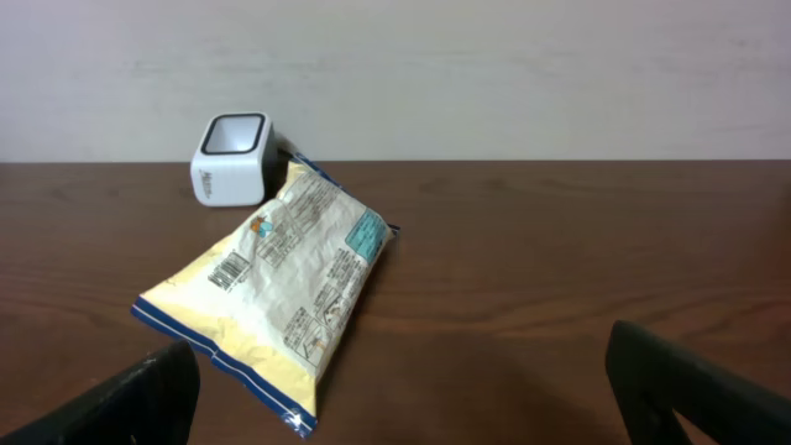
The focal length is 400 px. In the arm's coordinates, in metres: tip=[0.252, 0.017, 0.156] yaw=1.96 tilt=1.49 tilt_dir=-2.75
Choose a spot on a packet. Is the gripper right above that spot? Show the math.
Packet: at (260, 300)
Going straight down, the gripper lands: below the image
Error right in the image ≈ -0.089 m
Error up in the image ≈ 0.134 m
Image right, in the arm's axes = (cos(yaw), sin(yaw)) = (cos(1.96), sin(1.96)) = (-0.379, 0.925)
Image up, in the arm's axes = (-sin(yaw), cos(yaw)) = (-0.925, -0.379)
Move = error right * image right + error up * image up = -0.089 * (-0.379, 0.925) + 0.134 * (-0.925, -0.379) = (-0.090, -0.133) m
Goal = tip + move = (0.252, 0.017) + (-0.090, -0.133) = (0.162, -0.116) m
Distance to move = sqrt((-0.090)^2 + (-0.133)^2) = 0.161 m
Lined up (within 0.02 m)? 0.161 >= 0.02, so no
